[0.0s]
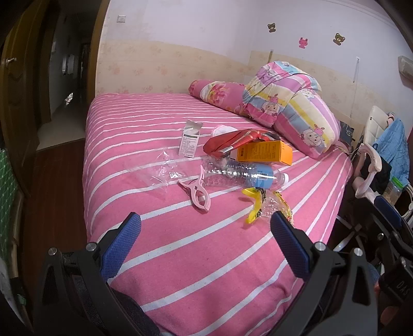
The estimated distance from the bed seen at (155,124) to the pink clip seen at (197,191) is 16 inches.
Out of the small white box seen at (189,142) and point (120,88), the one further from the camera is point (120,88).
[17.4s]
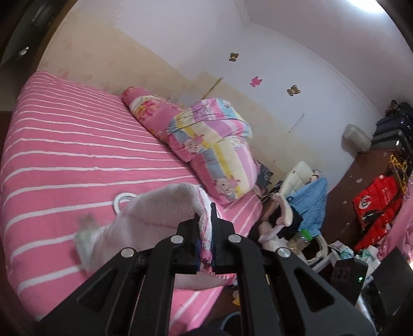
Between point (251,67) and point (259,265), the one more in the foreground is point (259,265).
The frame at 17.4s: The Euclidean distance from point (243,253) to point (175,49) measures 84 inches.
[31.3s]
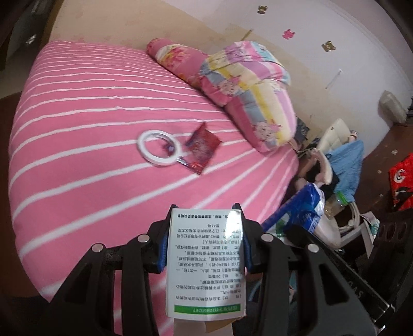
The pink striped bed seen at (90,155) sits 9 inches from the camera.
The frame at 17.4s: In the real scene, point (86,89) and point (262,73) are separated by 82 inches, point to point.
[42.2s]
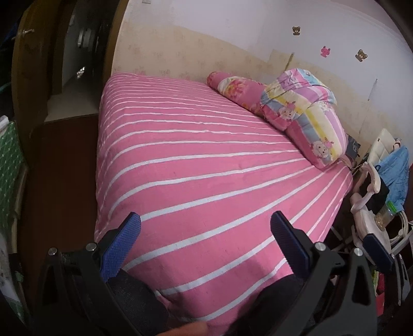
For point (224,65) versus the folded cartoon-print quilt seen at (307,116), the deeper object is point (224,65).
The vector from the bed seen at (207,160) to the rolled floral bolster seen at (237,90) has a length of 34 inches.
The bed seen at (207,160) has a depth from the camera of 17 inches.
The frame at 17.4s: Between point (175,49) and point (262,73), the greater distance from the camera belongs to point (262,73).
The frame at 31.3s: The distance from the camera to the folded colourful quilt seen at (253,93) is 26 inches.
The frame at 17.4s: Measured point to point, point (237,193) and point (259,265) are 29 inches apart.
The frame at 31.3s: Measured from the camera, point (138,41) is 44 inches away.
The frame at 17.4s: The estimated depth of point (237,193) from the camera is 31 inches.
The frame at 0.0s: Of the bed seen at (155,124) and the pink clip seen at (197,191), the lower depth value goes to the pink clip.
